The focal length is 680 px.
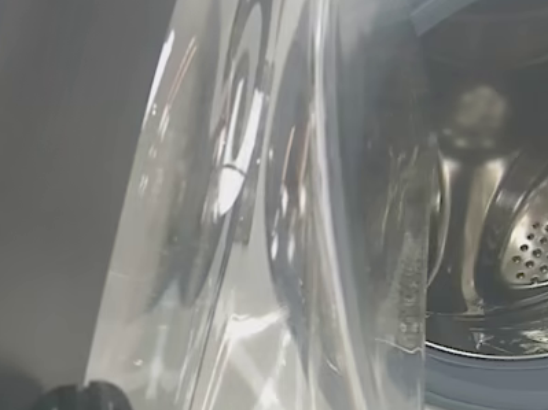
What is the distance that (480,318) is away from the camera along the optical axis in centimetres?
58.6

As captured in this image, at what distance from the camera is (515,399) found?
0.538 meters

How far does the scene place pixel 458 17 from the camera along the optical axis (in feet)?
1.496

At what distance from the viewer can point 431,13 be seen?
0.451 m
